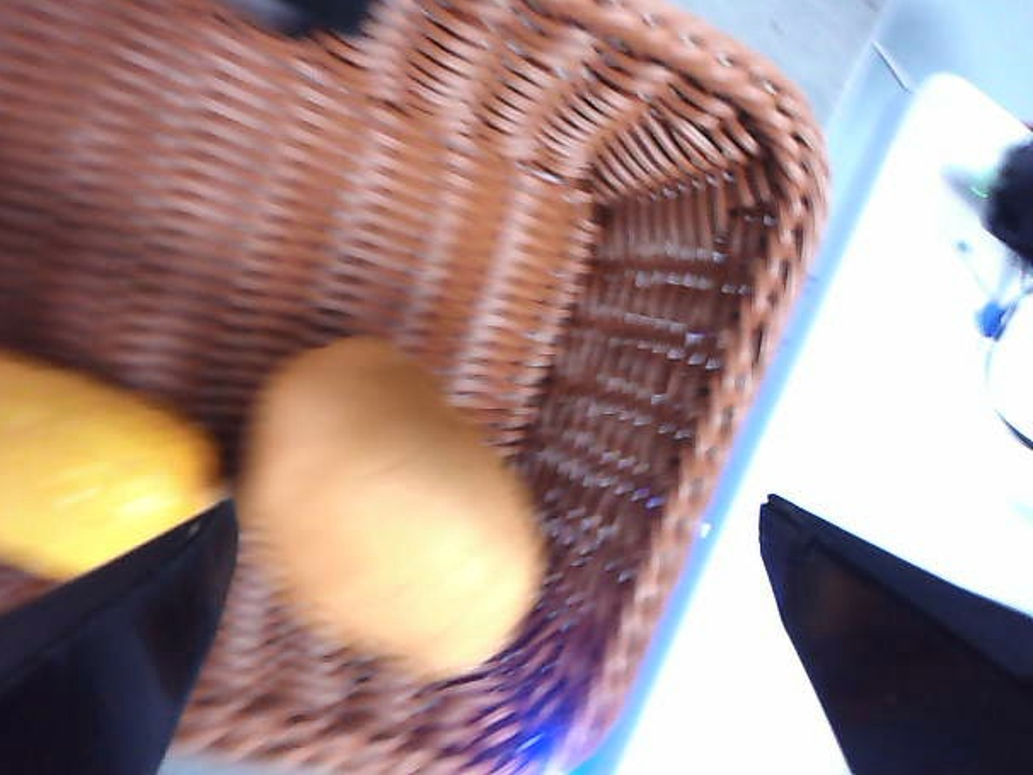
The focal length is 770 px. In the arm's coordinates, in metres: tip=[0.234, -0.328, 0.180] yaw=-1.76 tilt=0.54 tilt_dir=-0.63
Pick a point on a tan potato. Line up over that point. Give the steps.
Tan potato: pixel (387, 503)
Going straight down, the gripper lands at: (428, 503)
Error right in the picture ≈ -0.011 m
Error up in the picture ≈ 0.000 m
Picture right, in the arm's axes = (cos(yaw), sin(yaw)) = (cos(-1.76), sin(-1.76)) = (-0.188, -0.982)
Picture up, in the arm's axes = (-sin(yaw), cos(yaw)) = (0.982, -0.188)
Move = error right × picture right + error up × picture up = -0.011 × (-0.188, -0.982) + 0.000 × (0.982, -0.188) = (0.002, 0.011) m
Goal = tip + move = (0.234, -0.328) + (0.002, 0.011) = (0.236, -0.317) m
Distance to move = √(0.002² + 0.011²) = 0.011 m
Lined up before moving (within 0.02 m)? 0.011 < 0.02, so yes
